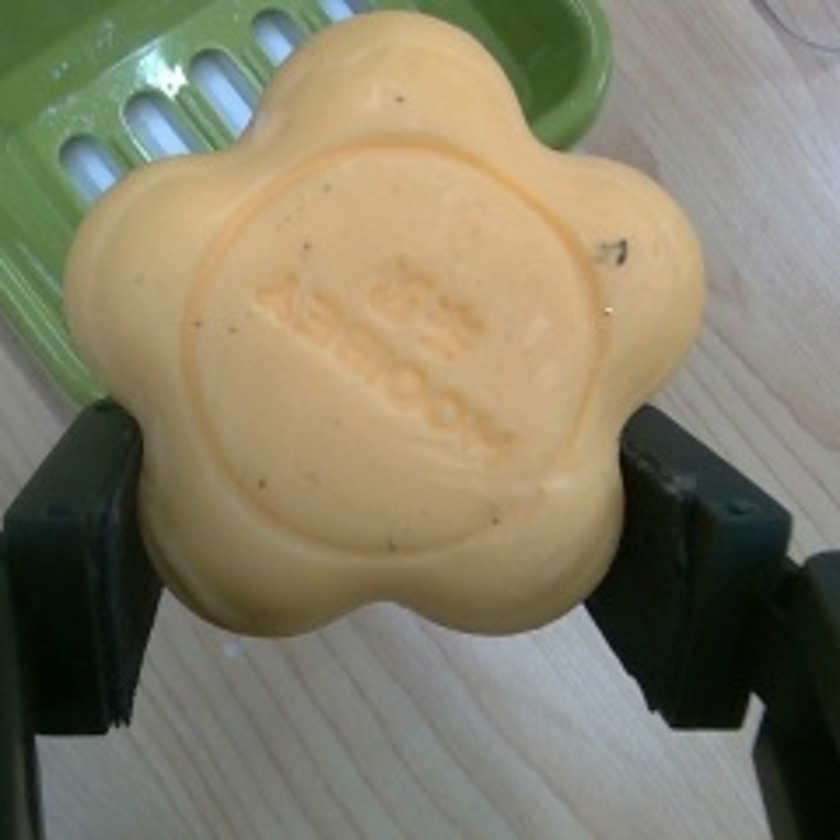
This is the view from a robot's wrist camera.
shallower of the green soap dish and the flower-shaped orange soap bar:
flower-shaped orange soap bar
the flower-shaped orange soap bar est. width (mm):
62
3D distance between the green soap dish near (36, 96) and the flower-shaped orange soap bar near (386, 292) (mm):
120
